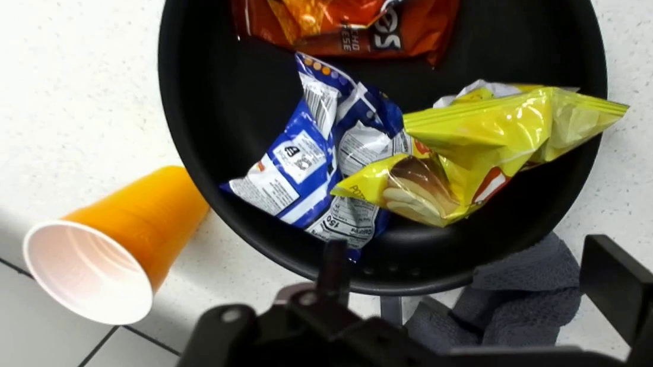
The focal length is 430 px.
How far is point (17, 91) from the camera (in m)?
0.372
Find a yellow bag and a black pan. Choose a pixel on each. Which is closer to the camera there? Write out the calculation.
Yellow bag: pixel (478, 137), depth ≈ 22.0 cm
Black pan: pixel (526, 40), depth ≈ 28.1 cm
Depths: 22.0 < 28.1
Closer to the camera: yellow bag
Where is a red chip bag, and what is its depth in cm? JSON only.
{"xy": [410, 33], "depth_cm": 26.7}
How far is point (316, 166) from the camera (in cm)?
31.5
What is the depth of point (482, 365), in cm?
8.9
